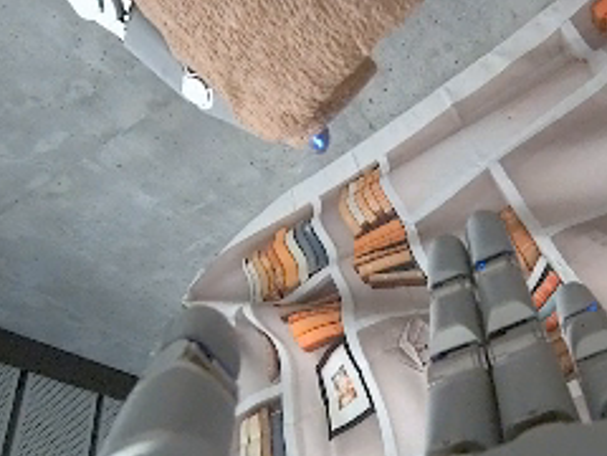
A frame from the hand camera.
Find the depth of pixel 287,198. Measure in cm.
106.2 cm
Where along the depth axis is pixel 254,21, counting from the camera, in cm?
19.7 cm
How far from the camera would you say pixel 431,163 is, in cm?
87.2 cm
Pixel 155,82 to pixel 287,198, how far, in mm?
267 mm
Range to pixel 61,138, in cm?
114.7 cm
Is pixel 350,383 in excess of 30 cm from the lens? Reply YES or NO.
YES
